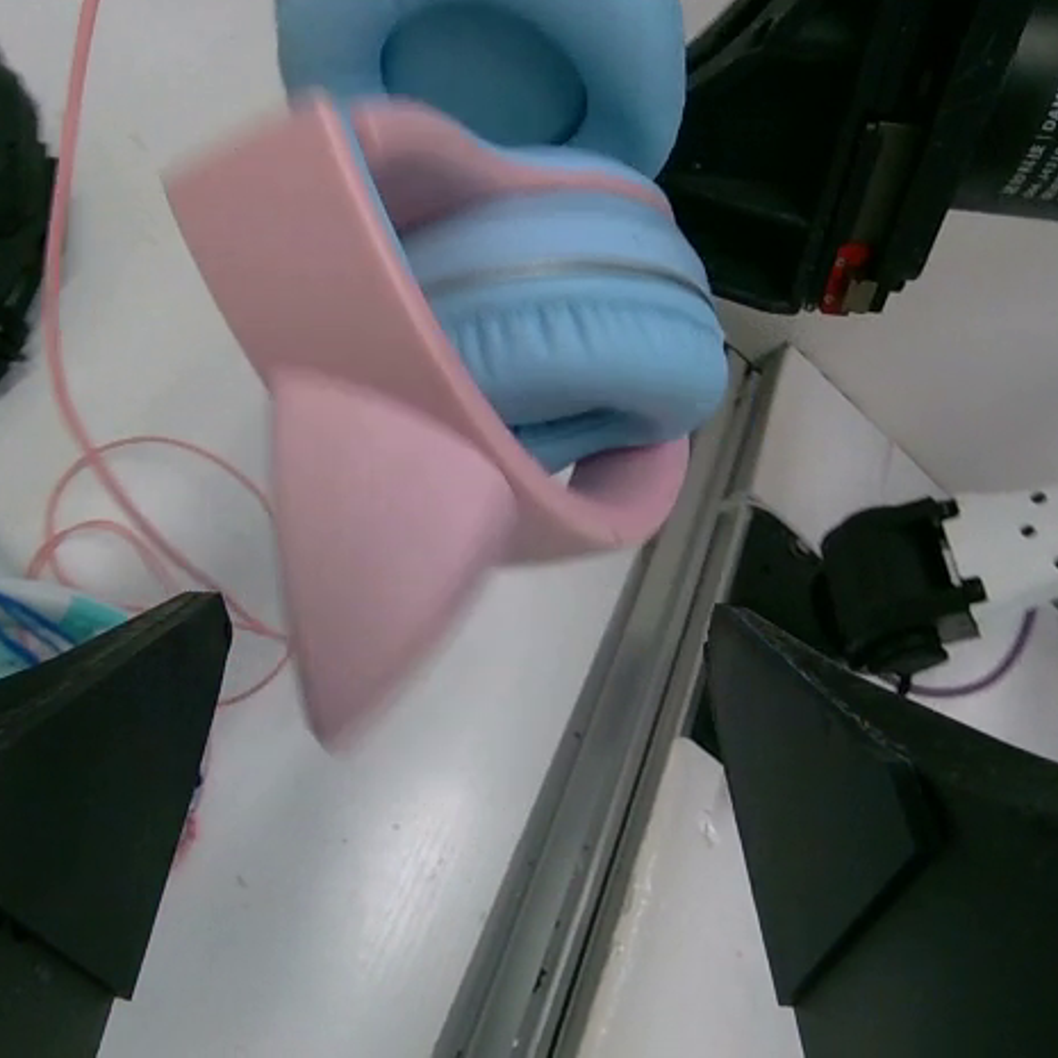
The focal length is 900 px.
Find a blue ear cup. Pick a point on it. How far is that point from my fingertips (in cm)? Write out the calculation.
Where the fingertips would meet: at (459, 620), depth ~ 14.9 cm
Blue ear cup: at (538, 55), depth ~ 16.3 cm
Forward = object depth - fingertip depth = 16.3 - 14.9 = 1.4 cm
Right of the fingertips ~ 1.4 cm
Down from the fingertips ~ -10.2 cm
Total distance = sqrt(forward**2 + right**2 + down**2) = sqrt(1.4**2 + 1.4**2 + (-10.2)**2) = 10.4 cm
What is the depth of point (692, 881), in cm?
47.5
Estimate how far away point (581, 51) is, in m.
0.158
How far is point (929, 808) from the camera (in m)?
0.072
